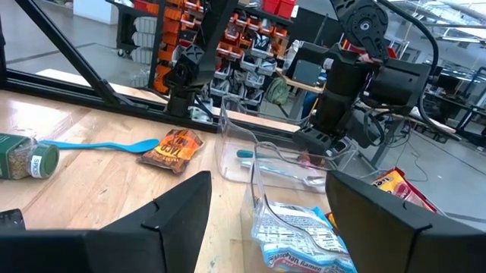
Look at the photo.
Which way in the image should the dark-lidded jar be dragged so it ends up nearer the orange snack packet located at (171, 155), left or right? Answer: Right.
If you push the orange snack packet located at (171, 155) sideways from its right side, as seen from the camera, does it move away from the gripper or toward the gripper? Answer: Away from the gripper.
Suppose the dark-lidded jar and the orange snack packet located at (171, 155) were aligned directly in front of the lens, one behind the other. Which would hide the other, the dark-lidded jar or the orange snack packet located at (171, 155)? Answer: The dark-lidded jar.
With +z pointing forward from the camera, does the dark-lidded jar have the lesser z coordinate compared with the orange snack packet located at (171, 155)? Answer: Yes.
